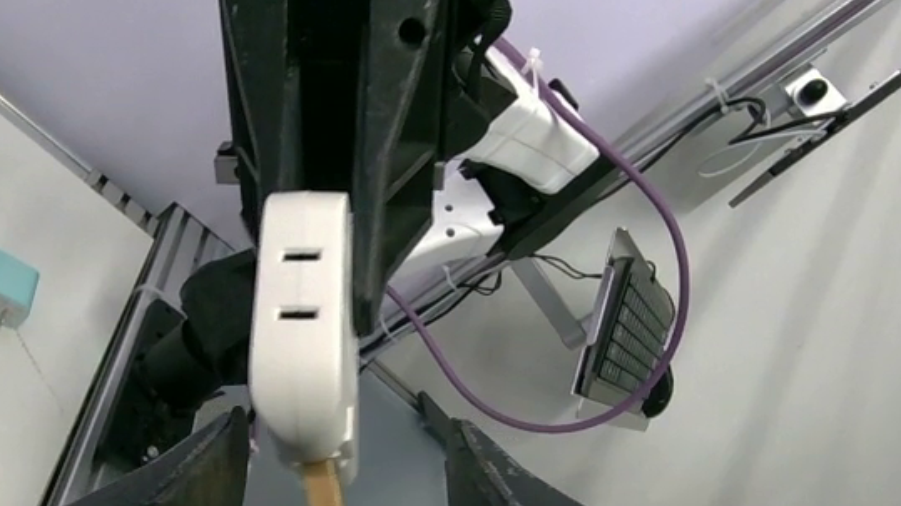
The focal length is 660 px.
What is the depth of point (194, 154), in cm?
73.1
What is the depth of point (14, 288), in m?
0.47
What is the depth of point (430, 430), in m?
1.01
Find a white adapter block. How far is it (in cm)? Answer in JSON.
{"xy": [301, 359], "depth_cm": 11.6}
